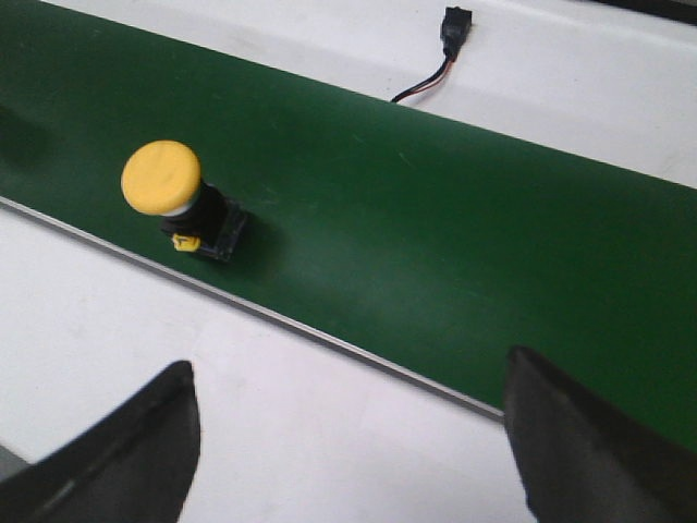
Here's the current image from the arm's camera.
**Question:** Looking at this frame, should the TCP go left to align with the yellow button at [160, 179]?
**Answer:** yes

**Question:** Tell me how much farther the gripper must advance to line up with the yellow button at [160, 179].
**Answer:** approximately 15.1cm

